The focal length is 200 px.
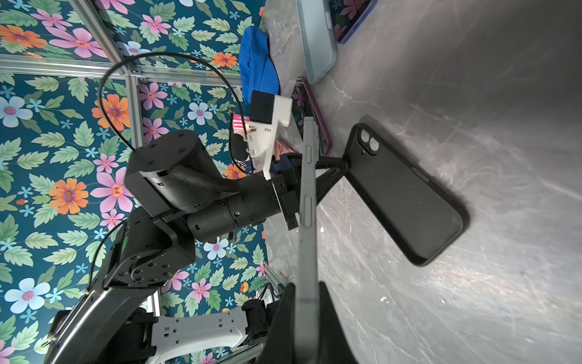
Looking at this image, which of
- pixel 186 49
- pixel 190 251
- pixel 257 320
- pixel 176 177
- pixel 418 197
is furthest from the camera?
pixel 186 49

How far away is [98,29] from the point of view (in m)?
0.536

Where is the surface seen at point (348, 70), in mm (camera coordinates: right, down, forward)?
(60, -131, 269)

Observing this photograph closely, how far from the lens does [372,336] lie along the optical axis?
11.15 inches

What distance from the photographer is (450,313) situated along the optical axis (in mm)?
183

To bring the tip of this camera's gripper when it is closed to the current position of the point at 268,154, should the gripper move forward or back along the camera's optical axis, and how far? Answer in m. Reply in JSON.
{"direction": "forward", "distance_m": 0.124}

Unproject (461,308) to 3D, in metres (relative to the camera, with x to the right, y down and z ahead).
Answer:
(0.134, 0.106, 0.173)

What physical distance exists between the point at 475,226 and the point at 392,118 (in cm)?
11.7

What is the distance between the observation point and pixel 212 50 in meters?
0.686

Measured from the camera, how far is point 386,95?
219mm

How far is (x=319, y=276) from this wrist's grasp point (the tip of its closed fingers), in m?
0.348

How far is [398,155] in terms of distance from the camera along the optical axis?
21.2 centimetres

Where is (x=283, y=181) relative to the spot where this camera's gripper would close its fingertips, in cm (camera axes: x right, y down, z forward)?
(-2.0, -4.5, 13.3)

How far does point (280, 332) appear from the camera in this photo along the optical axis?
0.064 metres

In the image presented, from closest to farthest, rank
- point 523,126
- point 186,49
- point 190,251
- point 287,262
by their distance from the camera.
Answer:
point 523,126 < point 190,251 < point 287,262 < point 186,49

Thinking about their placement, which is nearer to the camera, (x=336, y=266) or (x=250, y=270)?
(x=336, y=266)

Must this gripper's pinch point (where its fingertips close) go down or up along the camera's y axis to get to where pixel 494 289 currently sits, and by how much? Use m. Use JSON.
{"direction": "down", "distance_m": 0.029}

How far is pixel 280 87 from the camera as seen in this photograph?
0.496m

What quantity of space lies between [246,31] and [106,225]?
0.745 meters

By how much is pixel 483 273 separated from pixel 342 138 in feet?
0.662

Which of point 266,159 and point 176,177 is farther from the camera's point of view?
point 266,159

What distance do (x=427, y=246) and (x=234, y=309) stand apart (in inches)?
18.68

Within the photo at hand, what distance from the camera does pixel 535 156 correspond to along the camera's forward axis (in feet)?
0.408

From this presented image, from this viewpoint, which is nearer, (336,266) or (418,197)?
(418,197)

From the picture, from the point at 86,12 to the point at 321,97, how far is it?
2.034 feet

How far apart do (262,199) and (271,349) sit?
0.573 feet

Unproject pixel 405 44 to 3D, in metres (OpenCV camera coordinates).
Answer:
(0.096, -0.117, 0.193)
